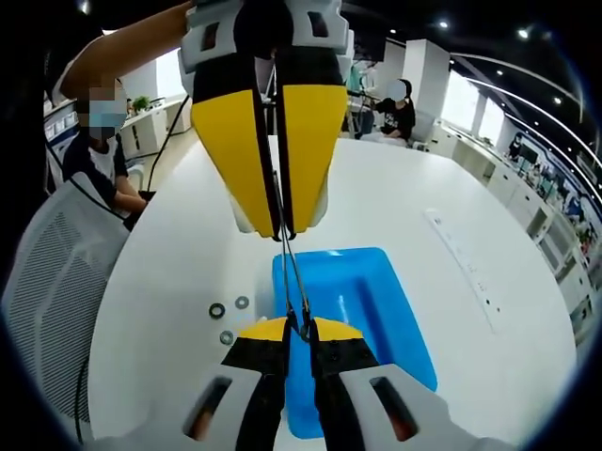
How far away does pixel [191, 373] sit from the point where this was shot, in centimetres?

13.3

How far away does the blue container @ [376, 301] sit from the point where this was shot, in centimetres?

20.0

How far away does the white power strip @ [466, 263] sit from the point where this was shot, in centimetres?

26.7

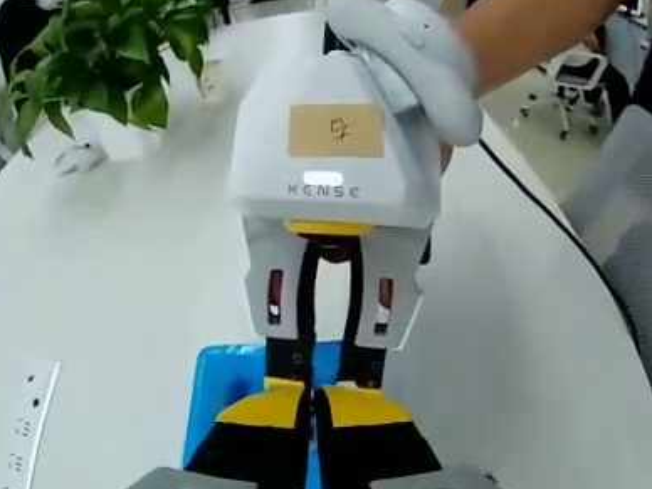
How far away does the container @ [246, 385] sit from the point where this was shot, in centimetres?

26.1

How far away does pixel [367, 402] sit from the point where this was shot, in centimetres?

9.9

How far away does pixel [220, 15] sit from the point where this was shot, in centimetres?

148.8

